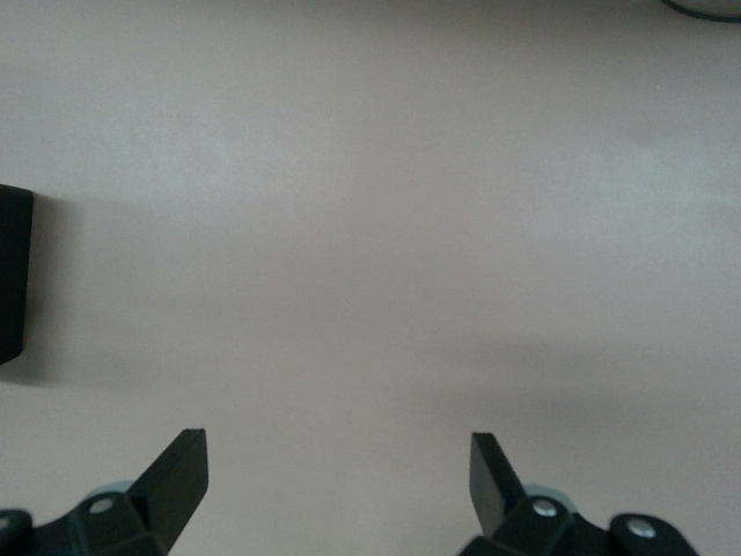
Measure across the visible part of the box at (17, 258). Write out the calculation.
True size ≈ 22.0 cm
Opposite edges: (17, 188), (17, 357)
Apparent size = 357 − 188 = 169 px
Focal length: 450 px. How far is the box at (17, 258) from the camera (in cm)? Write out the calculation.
Distance from the camera = focal length × true size / apparent size = 450 × 22.0 / 169 = 58.6 cm
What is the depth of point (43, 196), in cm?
57.5
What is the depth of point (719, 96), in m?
0.558
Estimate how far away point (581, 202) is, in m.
0.572
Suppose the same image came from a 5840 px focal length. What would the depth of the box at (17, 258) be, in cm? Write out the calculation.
Distance from the camera = focal length × true size / apparent size = 5840 × 22.0 / 169 = 760.2 cm
